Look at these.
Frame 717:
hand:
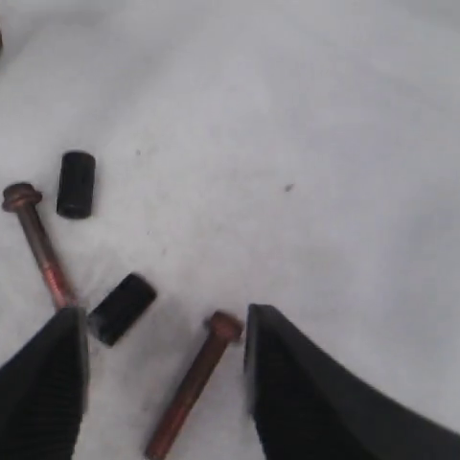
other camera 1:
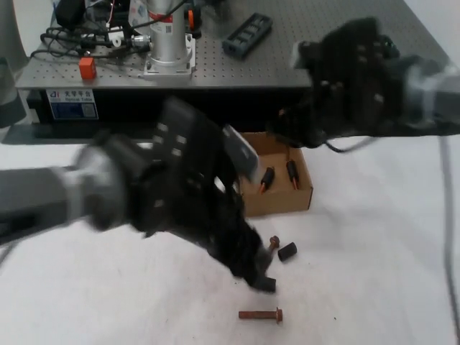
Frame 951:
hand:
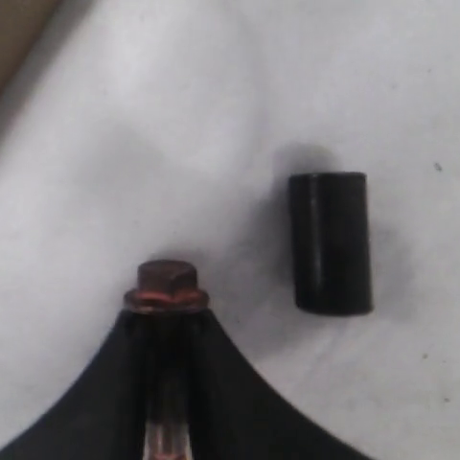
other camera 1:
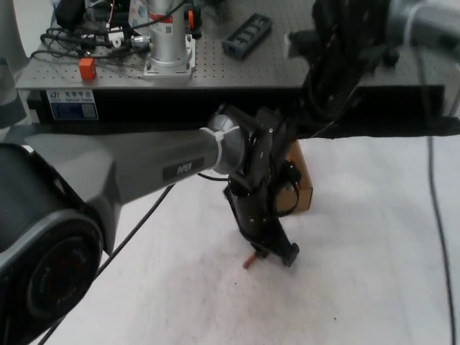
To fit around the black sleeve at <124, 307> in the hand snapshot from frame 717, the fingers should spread 1.7 cm.
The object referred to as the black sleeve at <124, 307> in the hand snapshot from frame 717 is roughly 3.2 cm long.
